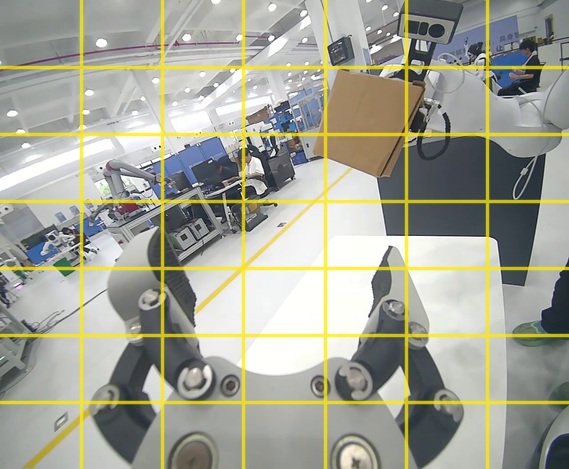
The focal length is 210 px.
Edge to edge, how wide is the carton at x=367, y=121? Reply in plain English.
Just about 7.9 centimeters.
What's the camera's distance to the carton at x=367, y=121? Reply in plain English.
19.1 centimeters.
